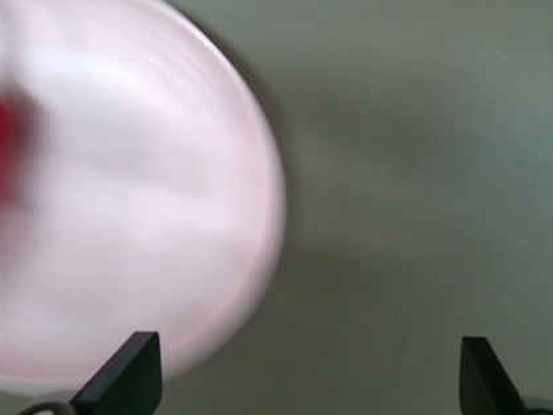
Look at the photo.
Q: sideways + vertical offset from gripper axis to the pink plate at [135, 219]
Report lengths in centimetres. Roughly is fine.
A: 9 centimetres left and 3 centimetres up
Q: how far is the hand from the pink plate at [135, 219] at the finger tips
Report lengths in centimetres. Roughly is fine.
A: Around 13 centimetres
